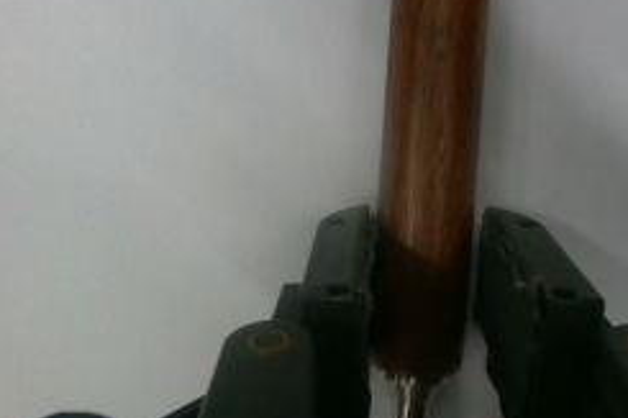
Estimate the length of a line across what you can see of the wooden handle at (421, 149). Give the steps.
Real size ≈ 1.5 cm
Endpoints: (384, 147), (476, 153)
Size in the image = √((476 − 384)² + (153 − 147)²) = 92 px
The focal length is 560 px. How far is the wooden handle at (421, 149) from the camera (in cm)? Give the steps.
Depth = focal length × real size / size in the image = 560 × 1.5 / 92 = 9.1 cm
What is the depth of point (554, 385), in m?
0.075
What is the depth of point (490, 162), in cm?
11.3
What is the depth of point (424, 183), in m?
0.088
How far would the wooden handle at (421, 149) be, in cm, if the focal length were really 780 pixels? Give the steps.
Depth = focal length × real size / size in the image = 780 × 1.5 / 92 = 12.7 cm
